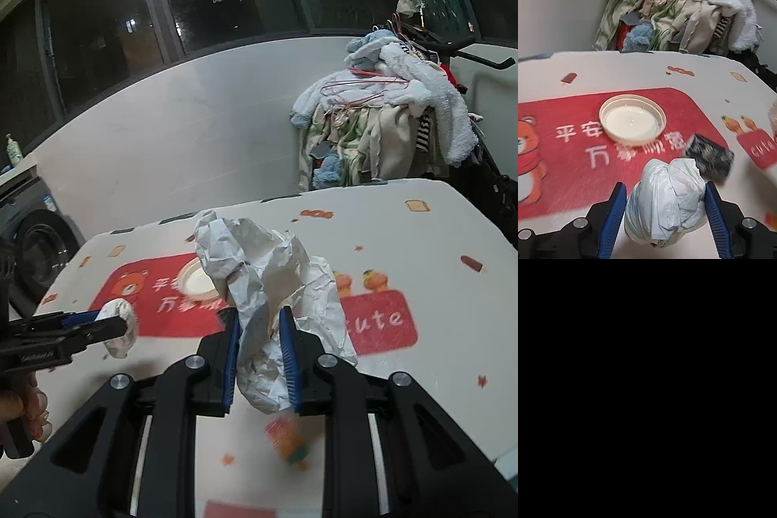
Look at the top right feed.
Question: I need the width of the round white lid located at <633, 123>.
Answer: I'd say 9.1 cm.

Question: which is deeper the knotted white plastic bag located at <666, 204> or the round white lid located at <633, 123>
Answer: The round white lid, it's more distant.

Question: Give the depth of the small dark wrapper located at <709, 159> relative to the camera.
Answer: 24.1 cm, roughly.

